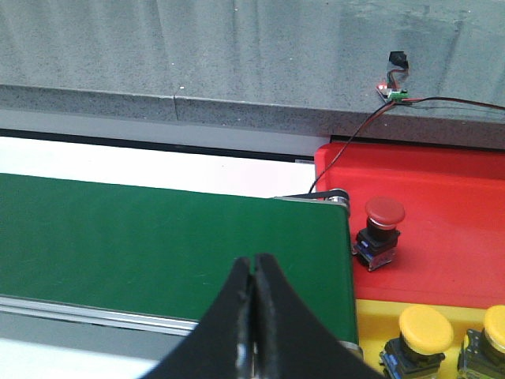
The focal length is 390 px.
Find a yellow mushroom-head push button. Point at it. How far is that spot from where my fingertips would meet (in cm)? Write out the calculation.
Where the fingertips would meet: at (260, 287), depth ≈ 11.7 cm
Yellow mushroom-head push button: at (427, 331), depth ≈ 28.2 cm
Ahead = object depth - fingertip depth = 28.2 - 11.7 = 16.5 cm
Right of the fingertips ≈ 12.4 cm
Down from the fingertips ≈ 7.7 cm
Total distance = sqrt(ahead^2 + right^2 + down^2) = sqrt(16.5^2 + 12.4^2 + 7.7^2) = 22.0 cm
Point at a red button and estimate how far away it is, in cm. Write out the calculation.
Location: (384, 211)
Edges: (366, 211), (404, 211)
Size in pixels = 404 - 366 = 38 px
Physical size ≈ 3.6 cm
Distance = focal length * physical size / size in pixels = 390 * 3.6 / 38 = 36.9 cm
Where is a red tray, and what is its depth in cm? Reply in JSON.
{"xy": [450, 260], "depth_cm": 42.9}
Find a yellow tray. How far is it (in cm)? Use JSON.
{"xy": [377, 316], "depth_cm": 34.8}
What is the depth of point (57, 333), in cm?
34.8
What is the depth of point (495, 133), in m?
0.490
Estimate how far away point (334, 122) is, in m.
0.517
